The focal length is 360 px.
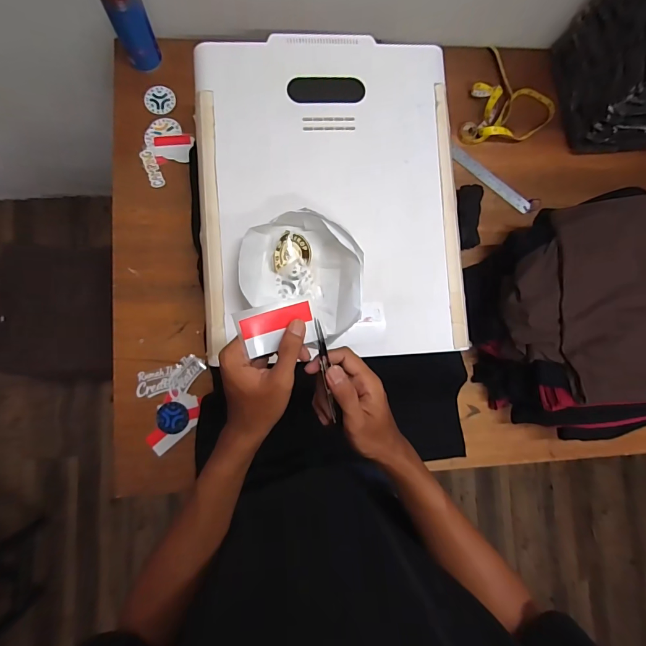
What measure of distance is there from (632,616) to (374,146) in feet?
7.177

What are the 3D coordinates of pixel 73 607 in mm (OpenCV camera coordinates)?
(-913, 1043, 1276)

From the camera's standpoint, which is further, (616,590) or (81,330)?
(616,590)

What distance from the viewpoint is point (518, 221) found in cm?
78.2

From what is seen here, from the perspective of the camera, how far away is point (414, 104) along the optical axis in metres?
0.597

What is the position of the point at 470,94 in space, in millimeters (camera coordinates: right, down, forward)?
(316, -491, 807)

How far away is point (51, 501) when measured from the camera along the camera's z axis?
133.3 centimetres

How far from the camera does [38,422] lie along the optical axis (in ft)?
4.372

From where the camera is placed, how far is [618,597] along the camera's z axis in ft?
5.129

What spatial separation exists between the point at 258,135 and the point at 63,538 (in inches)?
60.89

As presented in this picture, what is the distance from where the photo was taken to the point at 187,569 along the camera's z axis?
341 millimetres

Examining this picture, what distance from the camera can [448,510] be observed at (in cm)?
38.3

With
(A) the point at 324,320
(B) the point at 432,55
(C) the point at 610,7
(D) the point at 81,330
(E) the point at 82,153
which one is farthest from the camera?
(E) the point at 82,153

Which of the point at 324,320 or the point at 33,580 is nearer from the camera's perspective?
the point at 324,320

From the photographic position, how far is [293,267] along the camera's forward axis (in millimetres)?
546

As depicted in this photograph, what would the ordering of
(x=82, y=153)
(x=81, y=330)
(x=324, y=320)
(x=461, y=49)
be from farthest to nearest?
(x=82, y=153)
(x=81, y=330)
(x=461, y=49)
(x=324, y=320)

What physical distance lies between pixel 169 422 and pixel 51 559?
1136 mm

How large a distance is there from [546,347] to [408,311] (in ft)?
0.828

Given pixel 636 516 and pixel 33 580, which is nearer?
pixel 33 580

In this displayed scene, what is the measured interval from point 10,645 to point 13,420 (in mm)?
746

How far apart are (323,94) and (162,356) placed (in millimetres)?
531

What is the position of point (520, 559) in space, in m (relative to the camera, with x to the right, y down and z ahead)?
(0.805, 0.968, 1.500)

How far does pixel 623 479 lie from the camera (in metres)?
1.599
